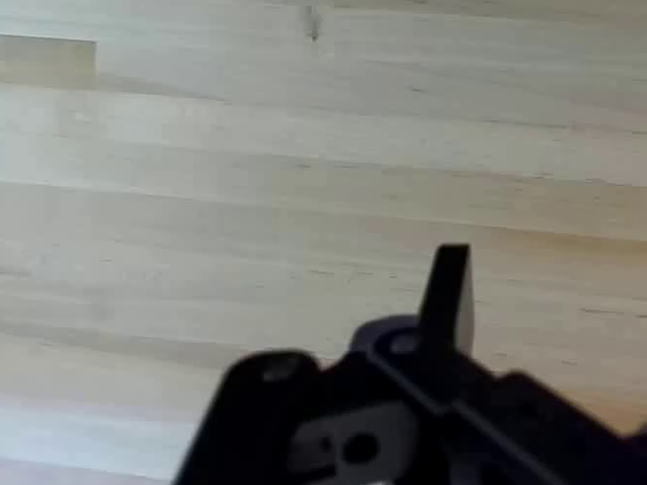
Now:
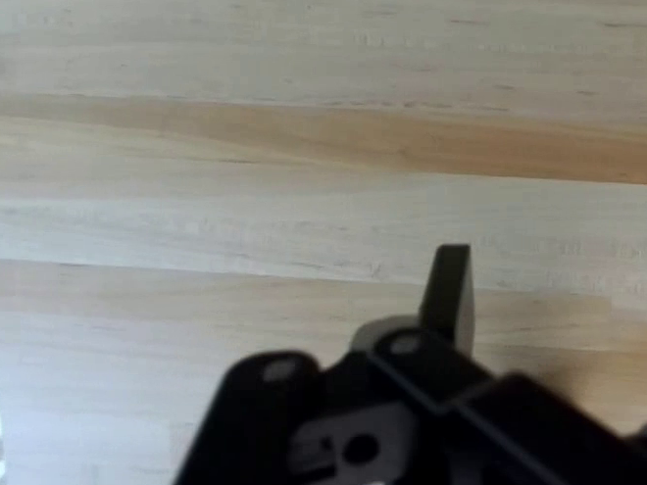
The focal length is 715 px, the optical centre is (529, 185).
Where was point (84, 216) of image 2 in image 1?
[151, 436]
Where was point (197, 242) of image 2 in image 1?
hidden
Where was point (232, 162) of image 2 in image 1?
hidden
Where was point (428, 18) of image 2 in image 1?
hidden
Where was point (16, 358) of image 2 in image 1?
out of view
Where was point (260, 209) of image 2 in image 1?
hidden
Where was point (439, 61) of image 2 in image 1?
hidden
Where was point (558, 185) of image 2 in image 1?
hidden
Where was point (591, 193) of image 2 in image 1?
hidden
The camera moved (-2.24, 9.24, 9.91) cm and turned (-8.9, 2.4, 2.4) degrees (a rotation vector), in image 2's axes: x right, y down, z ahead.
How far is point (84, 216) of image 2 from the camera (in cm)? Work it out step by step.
Match in image 1: (151, 436)
Lens distortion: small
With the camera's turn undone = (151, 436) rotated by (8.9, -2.4, -2.4) degrees = (138, 337)
Shift in y = 337 - 216 = 121 px
Pixels from centre = 337 - 185 = 152 px
Depth = (focal length * move down - pixels from centre * move ahead) / shift = (715 * 9.24 - 152 * 9.91) / 121 = (6606.6 - 1506.32) / 121 = 5100.28 / 121 = 42.2 cm
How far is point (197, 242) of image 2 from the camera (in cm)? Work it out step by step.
Match in image 1: hidden, so can't triangulate
Depth by eye ≈ 42.3 cm
